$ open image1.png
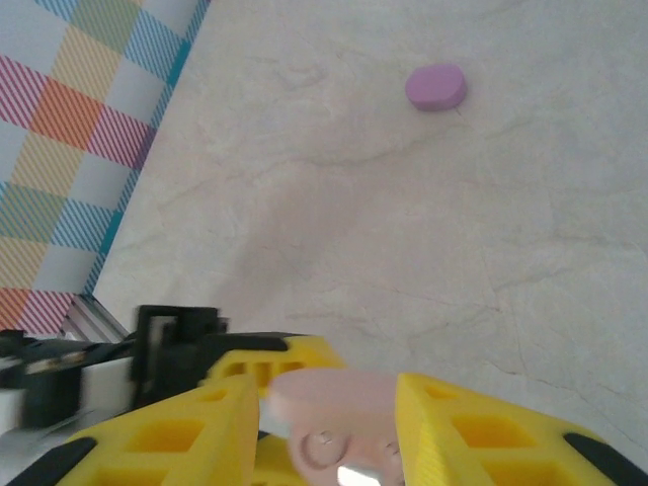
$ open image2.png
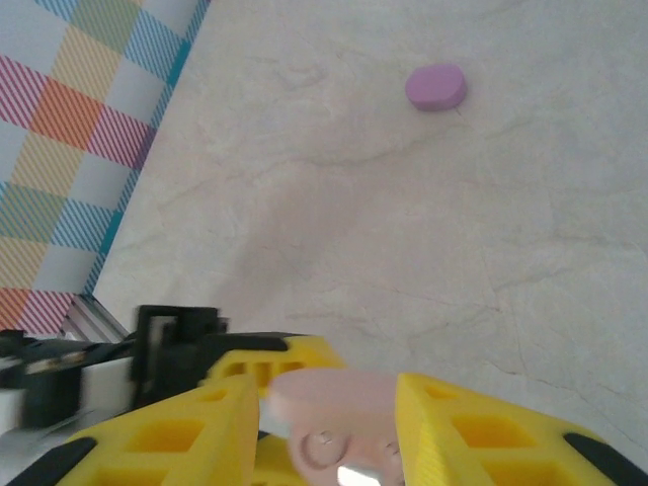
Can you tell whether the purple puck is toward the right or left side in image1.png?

right

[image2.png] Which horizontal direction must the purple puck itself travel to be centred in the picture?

left

